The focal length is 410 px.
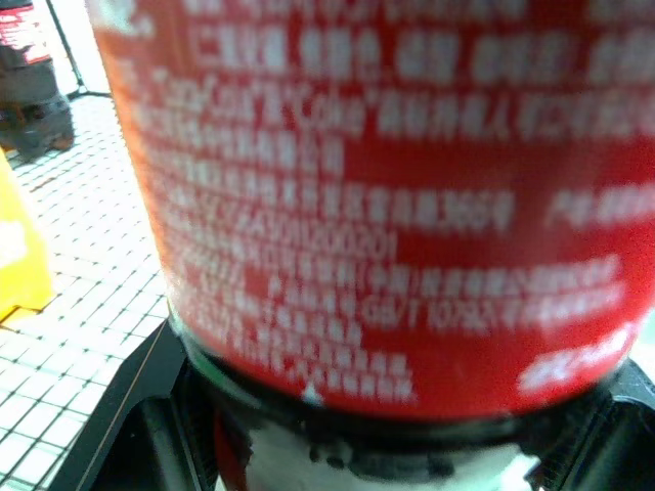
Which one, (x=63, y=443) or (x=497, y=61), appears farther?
(x=63, y=443)

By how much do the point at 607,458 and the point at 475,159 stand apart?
0.06 meters

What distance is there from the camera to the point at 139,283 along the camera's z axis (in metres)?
0.21

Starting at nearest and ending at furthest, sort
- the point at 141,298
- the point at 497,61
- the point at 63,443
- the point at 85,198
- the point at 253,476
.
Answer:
the point at 497,61, the point at 253,476, the point at 63,443, the point at 141,298, the point at 85,198

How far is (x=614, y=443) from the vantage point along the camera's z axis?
60 mm

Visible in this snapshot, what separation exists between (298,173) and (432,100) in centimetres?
1.4

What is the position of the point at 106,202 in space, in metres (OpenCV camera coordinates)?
(-0.152, -0.032, 0.278)

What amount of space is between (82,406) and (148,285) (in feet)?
0.23

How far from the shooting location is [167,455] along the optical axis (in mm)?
63

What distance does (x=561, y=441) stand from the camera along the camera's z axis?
62 millimetres

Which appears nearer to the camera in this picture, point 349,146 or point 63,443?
point 349,146

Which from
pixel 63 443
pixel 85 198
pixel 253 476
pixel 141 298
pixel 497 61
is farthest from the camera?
pixel 85 198

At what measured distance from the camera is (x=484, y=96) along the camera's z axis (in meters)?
0.03

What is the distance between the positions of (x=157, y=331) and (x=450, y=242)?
0.177ft

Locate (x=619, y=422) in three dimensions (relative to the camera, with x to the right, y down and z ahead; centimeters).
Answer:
(4.4, 2.6, 5.9)

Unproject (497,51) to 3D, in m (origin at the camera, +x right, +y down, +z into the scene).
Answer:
(0.014, -0.016, 0.033)

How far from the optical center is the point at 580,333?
0.158 ft

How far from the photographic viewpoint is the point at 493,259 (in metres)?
0.04

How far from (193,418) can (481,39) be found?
0.213 ft

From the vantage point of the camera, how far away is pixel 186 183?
46 mm

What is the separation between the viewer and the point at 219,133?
0.04 meters

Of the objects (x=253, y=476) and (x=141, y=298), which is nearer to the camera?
(x=253, y=476)

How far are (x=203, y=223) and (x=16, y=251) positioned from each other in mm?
174
